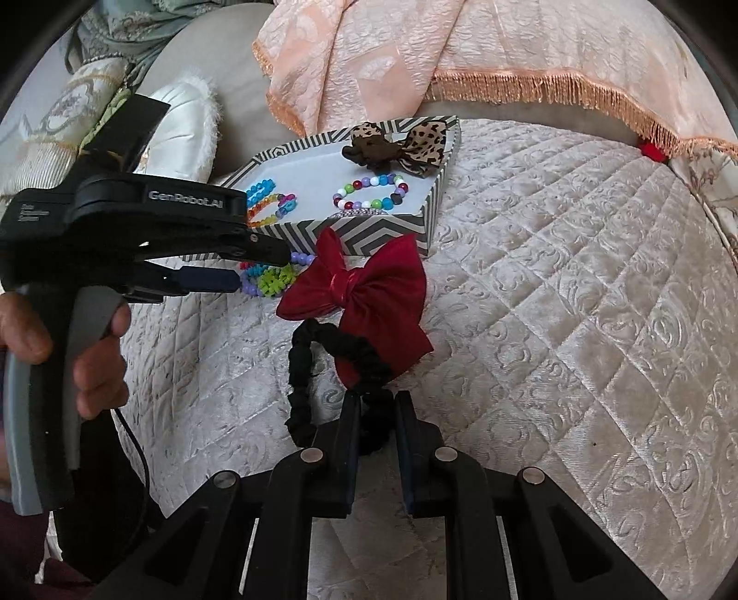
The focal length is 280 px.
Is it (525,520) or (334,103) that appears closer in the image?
(525,520)

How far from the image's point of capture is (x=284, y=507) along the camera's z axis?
0.176 feet

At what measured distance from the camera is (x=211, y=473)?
13.5cm

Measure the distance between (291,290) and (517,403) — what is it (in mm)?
149

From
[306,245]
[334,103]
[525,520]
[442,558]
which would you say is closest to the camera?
[525,520]

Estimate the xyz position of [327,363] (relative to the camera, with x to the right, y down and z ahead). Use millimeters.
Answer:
(-24, 20, 155)

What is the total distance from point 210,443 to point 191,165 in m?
0.573

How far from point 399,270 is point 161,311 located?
0.279m

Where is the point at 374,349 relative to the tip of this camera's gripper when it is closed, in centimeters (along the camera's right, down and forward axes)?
(0.0, -2.7, 0.0)

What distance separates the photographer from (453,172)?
245mm

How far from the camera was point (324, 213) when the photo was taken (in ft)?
0.827

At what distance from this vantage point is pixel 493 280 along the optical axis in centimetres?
16.0

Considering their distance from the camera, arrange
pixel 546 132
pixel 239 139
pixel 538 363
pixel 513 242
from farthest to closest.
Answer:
pixel 239 139 > pixel 546 132 > pixel 513 242 > pixel 538 363

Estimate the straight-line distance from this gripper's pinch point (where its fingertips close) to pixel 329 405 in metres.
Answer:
0.025

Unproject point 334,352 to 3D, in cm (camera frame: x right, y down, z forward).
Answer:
(-1.8, 1.2, 13.9)

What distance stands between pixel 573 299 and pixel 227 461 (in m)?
0.222

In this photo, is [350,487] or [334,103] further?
[334,103]

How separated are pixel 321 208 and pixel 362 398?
0.693ft

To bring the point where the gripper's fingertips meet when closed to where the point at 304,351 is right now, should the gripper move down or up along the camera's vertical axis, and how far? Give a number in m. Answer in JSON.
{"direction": "up", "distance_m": 0.024}

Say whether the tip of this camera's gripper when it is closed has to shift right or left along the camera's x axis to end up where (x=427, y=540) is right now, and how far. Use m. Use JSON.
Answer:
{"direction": "right", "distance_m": 0.022}

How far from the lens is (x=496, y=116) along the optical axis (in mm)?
320

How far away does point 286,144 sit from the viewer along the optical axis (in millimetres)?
362

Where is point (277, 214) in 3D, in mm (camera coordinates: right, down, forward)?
(-99, -119, 272)

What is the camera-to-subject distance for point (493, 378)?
0.412 feet

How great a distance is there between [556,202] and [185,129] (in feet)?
2.155

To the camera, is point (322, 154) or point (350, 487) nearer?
point (350, 487)

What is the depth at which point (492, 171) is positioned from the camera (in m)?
0.231
